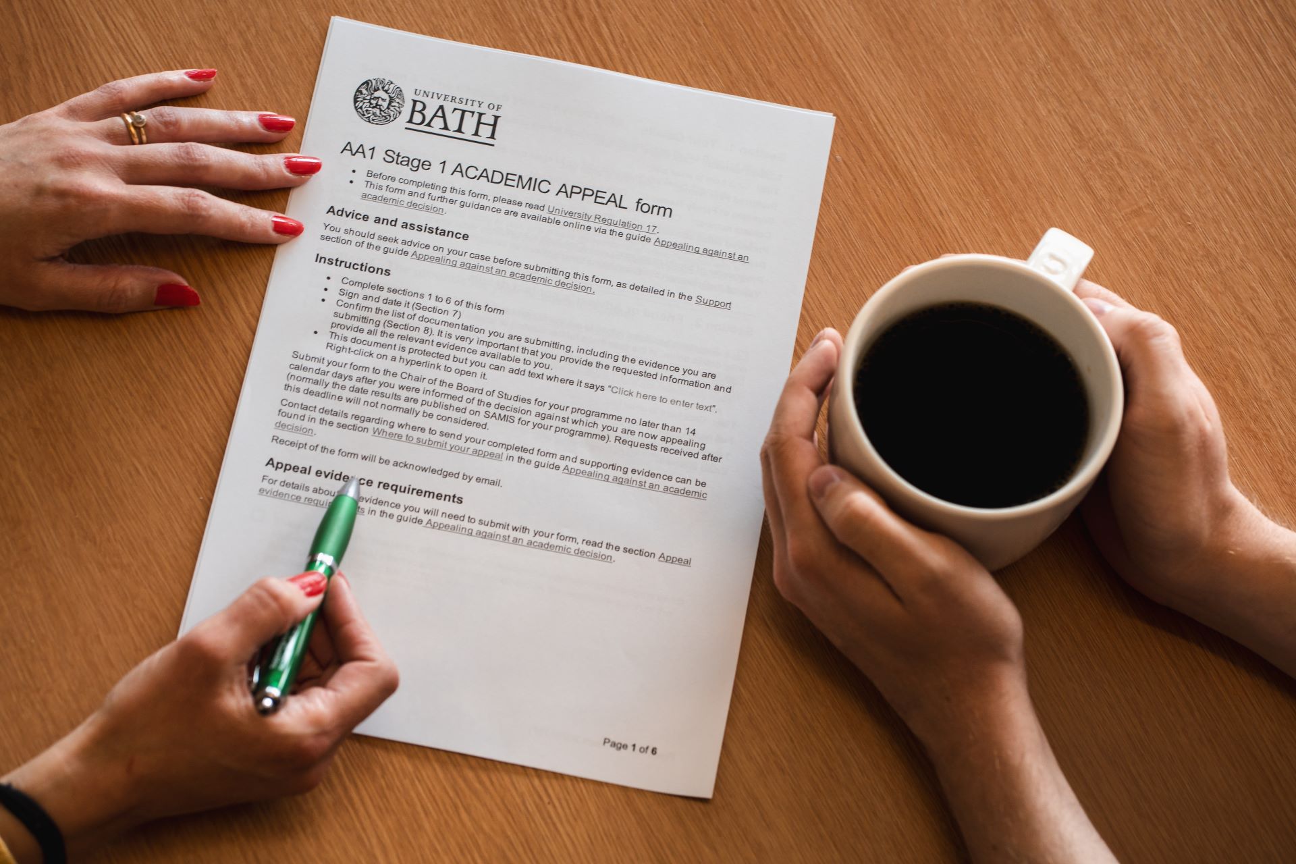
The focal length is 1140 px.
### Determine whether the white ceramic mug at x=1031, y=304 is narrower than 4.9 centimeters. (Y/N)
N

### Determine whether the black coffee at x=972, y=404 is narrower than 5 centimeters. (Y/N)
N

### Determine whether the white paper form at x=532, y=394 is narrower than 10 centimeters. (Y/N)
N

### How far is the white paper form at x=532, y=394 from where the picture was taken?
Approximately 46.0 centimeters.

